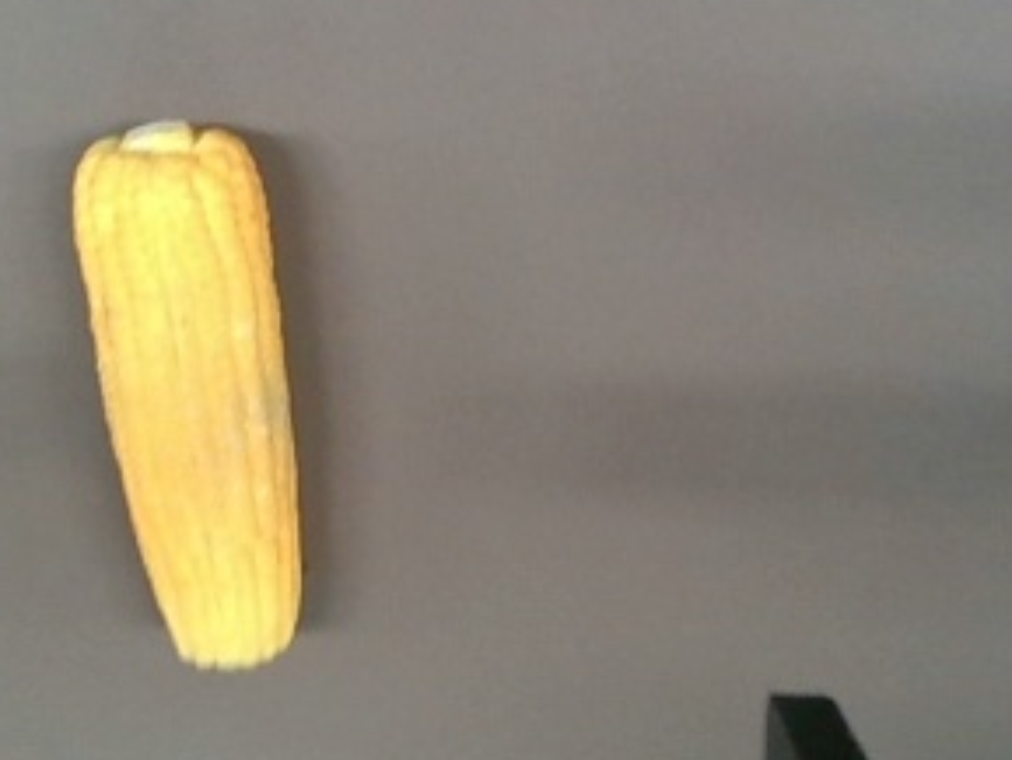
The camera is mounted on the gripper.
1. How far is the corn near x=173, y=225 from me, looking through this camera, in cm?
Its depth is about 34.5 centimetres.
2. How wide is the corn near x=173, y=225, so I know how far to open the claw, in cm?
4.8 centimetres or so.
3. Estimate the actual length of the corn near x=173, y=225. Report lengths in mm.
I'd put the corn near x=173, y=225 at 157 millimetres.
